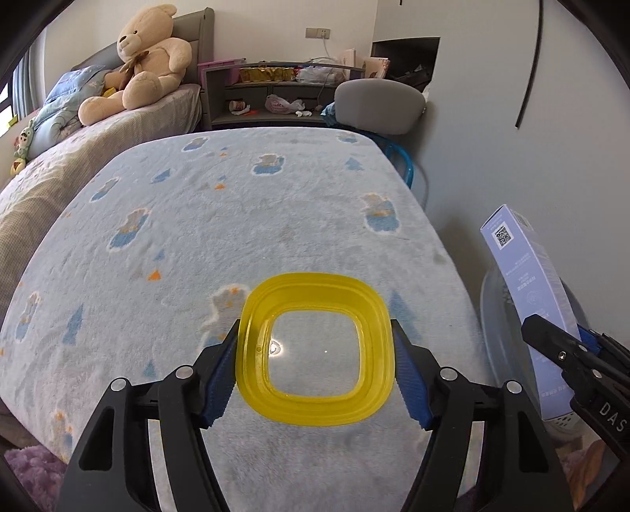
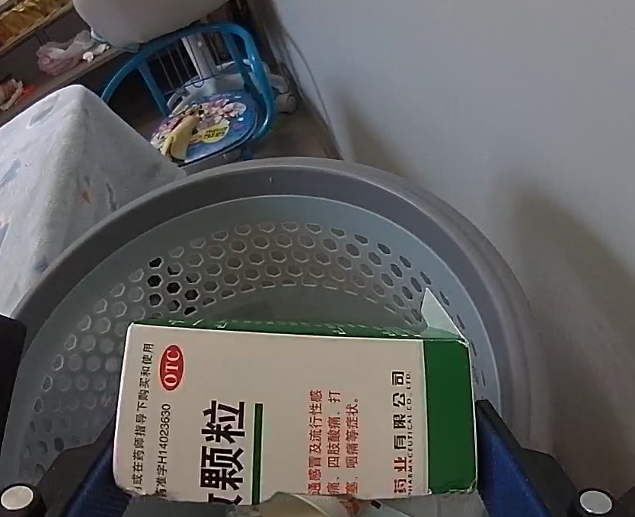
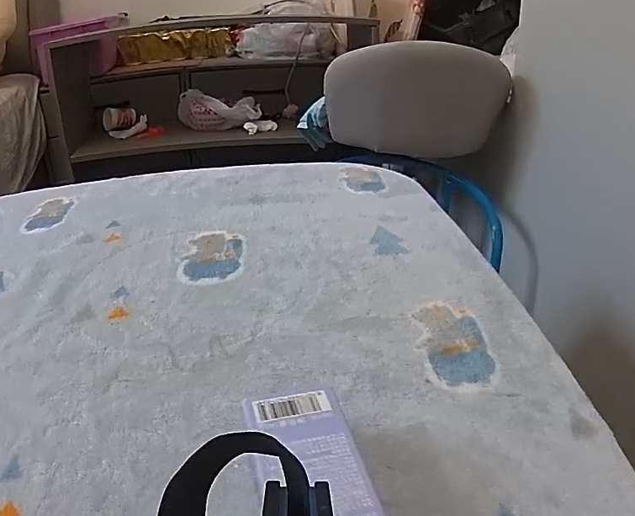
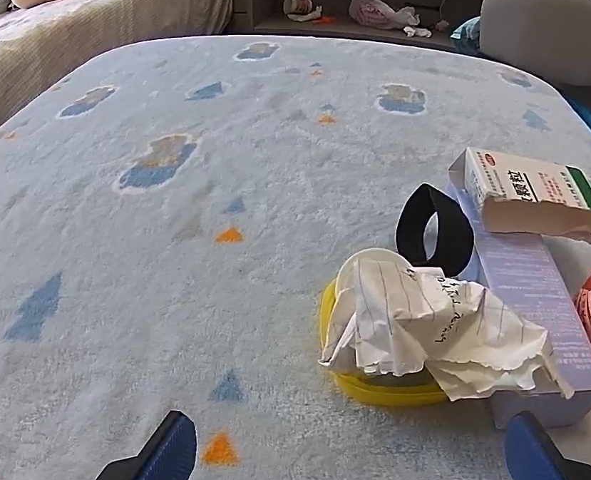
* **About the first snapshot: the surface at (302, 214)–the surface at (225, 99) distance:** 54.4 in
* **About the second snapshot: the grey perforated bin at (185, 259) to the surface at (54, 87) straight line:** 46.7 in
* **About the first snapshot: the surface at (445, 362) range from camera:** 7.0 in
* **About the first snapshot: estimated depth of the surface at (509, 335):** 6.3 in
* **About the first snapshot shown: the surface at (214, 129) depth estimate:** 41.5 in
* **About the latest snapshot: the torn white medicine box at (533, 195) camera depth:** 7.7 in
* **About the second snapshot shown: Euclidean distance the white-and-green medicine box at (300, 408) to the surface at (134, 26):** 37.9 in
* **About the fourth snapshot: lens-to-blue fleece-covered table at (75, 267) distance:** 9.6 in
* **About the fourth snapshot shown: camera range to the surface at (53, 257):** 9.9 in
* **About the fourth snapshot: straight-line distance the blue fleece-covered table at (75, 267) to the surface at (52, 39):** 25.7 in
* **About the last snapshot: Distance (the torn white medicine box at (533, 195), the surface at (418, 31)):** 47.8 in
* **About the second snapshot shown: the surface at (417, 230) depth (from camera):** 7.9 in
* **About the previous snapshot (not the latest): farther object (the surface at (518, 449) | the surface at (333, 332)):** the surface at (333, 332)
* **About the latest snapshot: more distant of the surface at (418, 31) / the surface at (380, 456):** the surface at (418, 31)
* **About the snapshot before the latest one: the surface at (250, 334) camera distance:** 13.0 in
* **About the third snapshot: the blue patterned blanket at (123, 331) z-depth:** 13.0 in
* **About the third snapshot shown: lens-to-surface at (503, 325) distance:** 13.7 in
